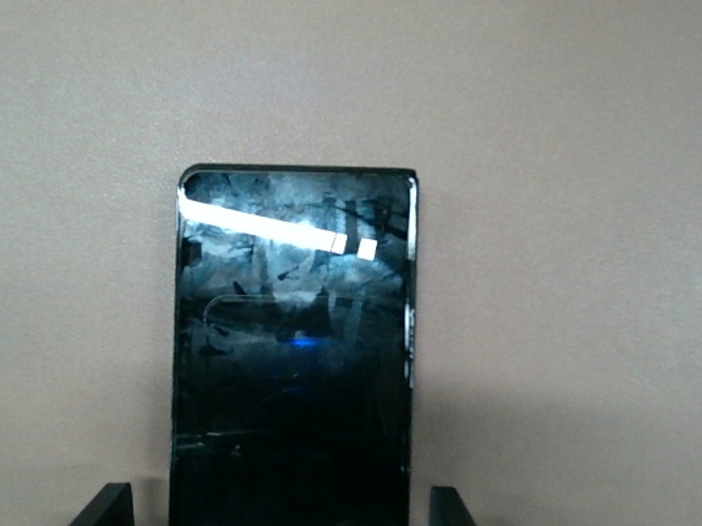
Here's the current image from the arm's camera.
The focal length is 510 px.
- three-part TCP move to the black phone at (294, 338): 0.3 cm to the right, then 5.4 cm up, then 0.8 cm back
